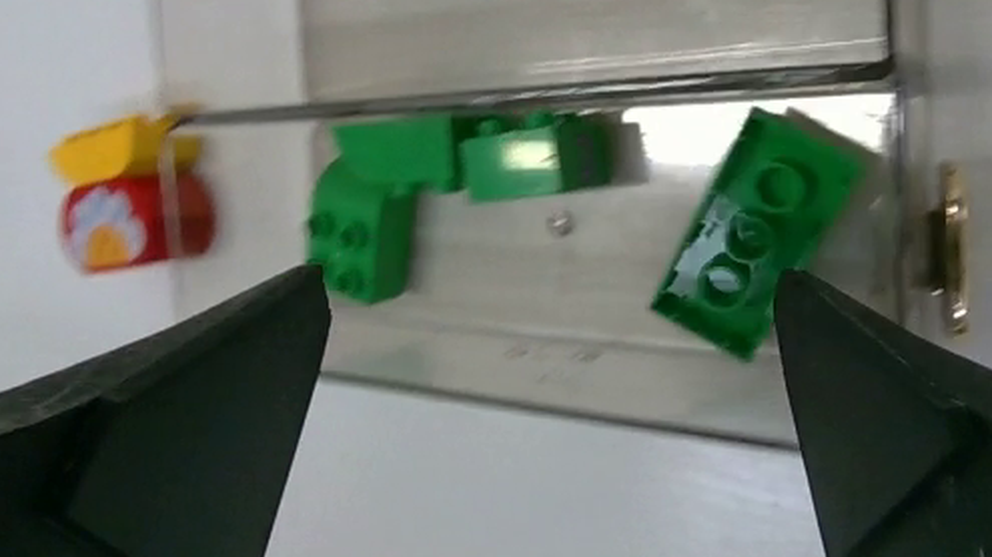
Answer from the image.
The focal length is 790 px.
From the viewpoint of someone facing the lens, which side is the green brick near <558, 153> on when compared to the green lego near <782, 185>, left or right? right
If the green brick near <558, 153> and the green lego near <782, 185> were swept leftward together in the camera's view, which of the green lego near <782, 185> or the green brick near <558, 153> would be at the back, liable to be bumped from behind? the green lego
